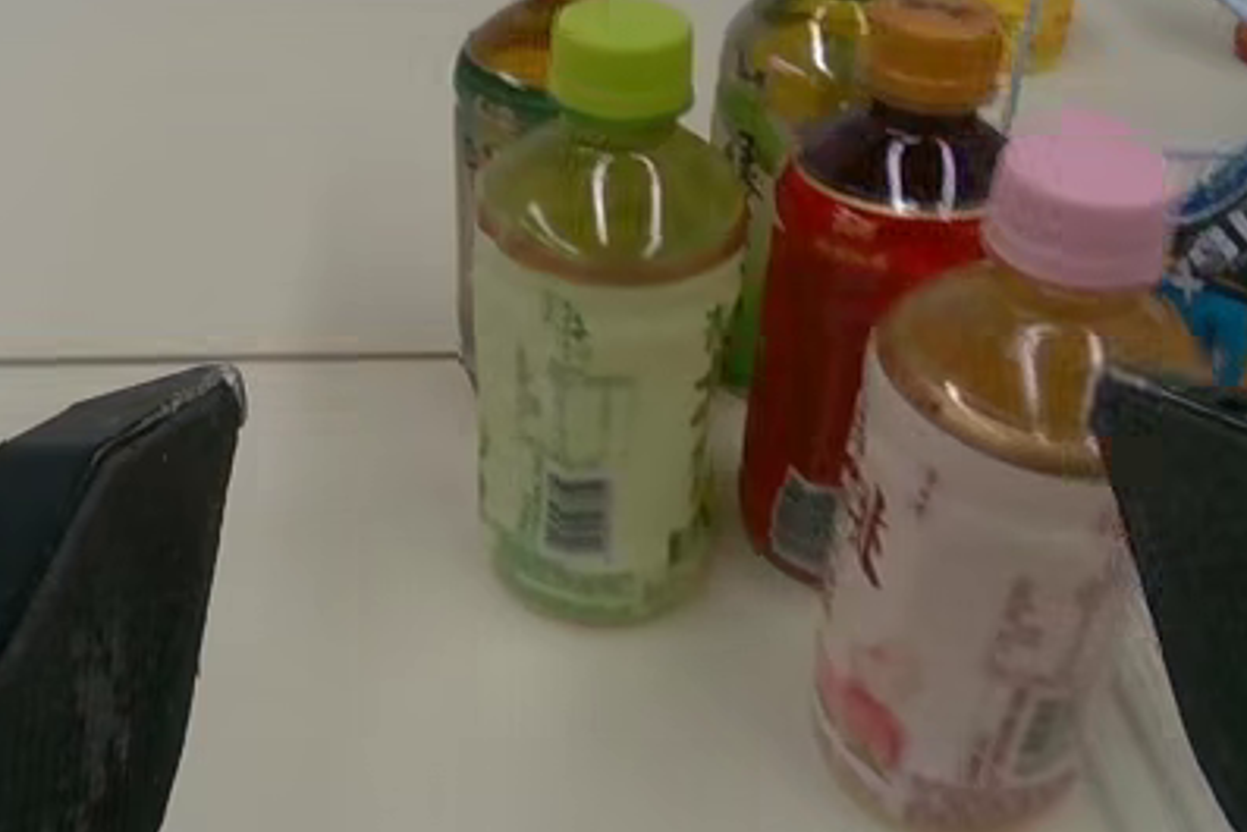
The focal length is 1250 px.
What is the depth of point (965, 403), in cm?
22.3
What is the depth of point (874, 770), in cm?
27.1
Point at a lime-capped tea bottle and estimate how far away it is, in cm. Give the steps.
Location: (610, 221)
Endpoints: (475, 309), (730, 309)
Apparent size = 730 - 475 = 255 px
Real size: about 5.8 cm
Depth = focal length * real size / apparent size = 1250 * 5.8 / 255 = 28.4 cm
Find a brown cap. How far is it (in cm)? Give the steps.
Location: (931, 58)
Endpoints: (869, 40), (1000, 61)
Apparent size = sqrt((1000 - 869)^2 + (61 - 40)^2) = 133 px
Real size: about 2.9 cm
Depth = focal length * real size / apparent size = 1250 * 2.9 / 133 = 27.3 cm
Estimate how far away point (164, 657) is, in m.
0.08
